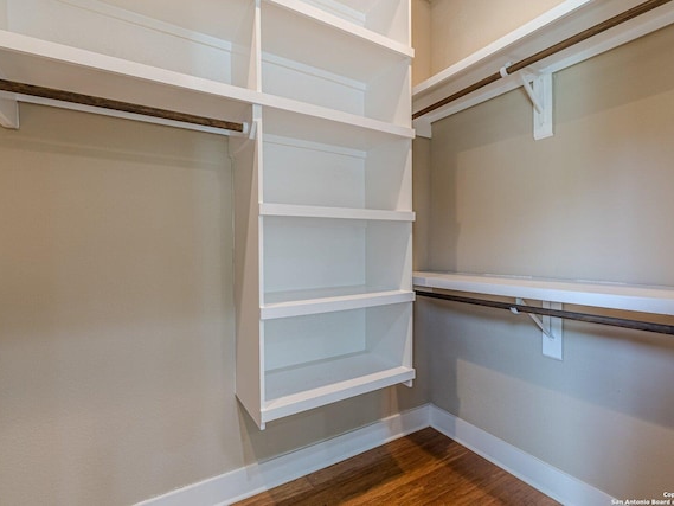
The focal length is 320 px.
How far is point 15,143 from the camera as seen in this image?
3.39ft

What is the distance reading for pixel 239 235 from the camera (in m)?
1.29

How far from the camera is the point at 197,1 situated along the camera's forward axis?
1083mm

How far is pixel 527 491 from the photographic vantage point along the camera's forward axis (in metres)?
1.45

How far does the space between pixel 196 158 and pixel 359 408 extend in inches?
57.5

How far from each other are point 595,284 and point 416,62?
1.52 m

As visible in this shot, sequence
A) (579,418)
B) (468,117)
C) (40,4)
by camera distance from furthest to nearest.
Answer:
1. (468,117)
2. (579,418)
3. (40,4)

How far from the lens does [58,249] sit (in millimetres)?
1090

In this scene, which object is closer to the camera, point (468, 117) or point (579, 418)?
point (579, 418)

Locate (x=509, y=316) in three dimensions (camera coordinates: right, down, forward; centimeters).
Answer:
(84, 31, 158)

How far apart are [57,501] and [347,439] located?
1174 millimetres

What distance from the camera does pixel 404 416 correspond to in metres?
1.88

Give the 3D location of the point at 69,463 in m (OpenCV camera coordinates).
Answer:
(-0.93, 0.73, 1.11)

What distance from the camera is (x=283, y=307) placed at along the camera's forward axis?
1.12 m

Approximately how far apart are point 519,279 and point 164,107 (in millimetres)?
1564

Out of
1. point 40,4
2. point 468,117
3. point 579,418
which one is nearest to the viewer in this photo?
point 40,4

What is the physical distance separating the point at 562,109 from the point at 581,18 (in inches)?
14.4

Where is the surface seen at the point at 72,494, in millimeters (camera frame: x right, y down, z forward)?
(-921, 842, 1119)

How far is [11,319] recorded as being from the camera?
1033mm

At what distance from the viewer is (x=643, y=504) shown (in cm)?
118

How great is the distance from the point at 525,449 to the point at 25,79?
2377 millimetres

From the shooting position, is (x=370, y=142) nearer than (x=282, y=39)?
No

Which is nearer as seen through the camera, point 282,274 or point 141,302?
point 141,302
